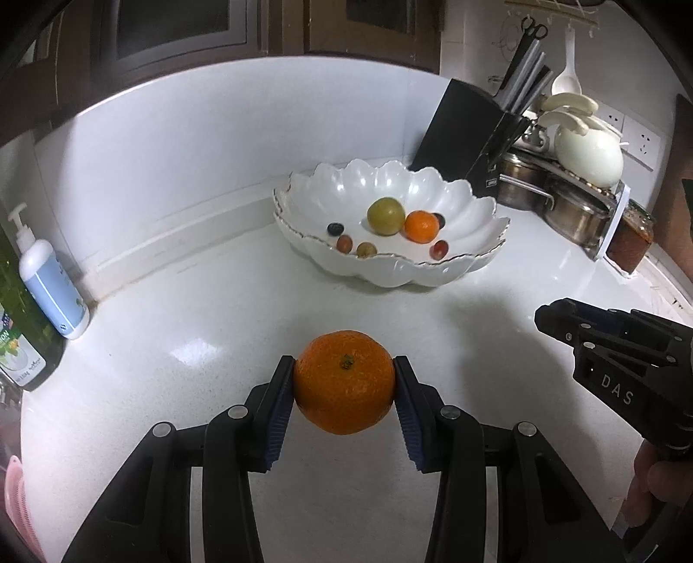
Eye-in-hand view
- Is the point at (499, 363) less than 400 mm out from the lens?
- Yes
- What's the camera-distance offset of the point at (289, 272) beyond the point at (293, 327)?
- Something like 58 mm.
- I'm trying to tell which is farther from the camera, the point at (449, 511) or the point at (388, 209).
- The point at (388, 209), by depth.
- I want to know how far the point at (175, 326) is from the camera.
- The depth is 237 mm.
- Q: distance between the point at (356, 455) and the point at (499, 363)?
- Roughly 150 mm.
